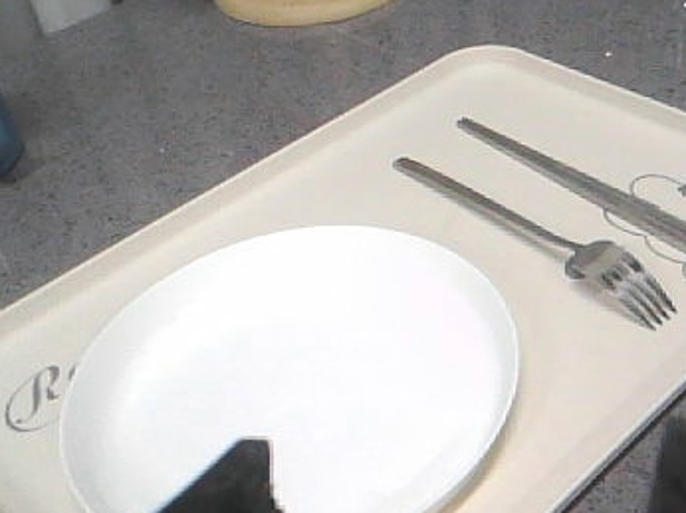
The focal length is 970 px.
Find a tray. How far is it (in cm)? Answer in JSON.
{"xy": [599, 379], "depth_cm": 39.8}
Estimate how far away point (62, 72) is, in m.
0.66
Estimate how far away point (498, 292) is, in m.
0.42
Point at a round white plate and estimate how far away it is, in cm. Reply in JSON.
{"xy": [351, 345], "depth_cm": 42.5}
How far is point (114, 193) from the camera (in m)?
0.55
